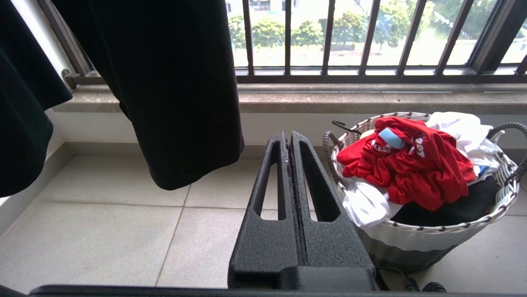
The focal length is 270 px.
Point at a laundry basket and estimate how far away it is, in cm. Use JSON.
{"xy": [406, 248], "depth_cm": 54.8}
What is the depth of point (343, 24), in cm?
84.2
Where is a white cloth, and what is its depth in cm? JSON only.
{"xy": [370, 209], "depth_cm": 49.8}
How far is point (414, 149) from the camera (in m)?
0.499
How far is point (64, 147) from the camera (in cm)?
110.0
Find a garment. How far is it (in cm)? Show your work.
Location: (406, 159)
Opposite edges: (389, 200), (426, 127)
Span in pixels = √((426 - 389)² + (200 - 127)²) = 82 px
Real span ≈ 15.2 cm
Depth = focal length × real span / span in pixels = 270 × 15.2 / 82 = 50.0 cm
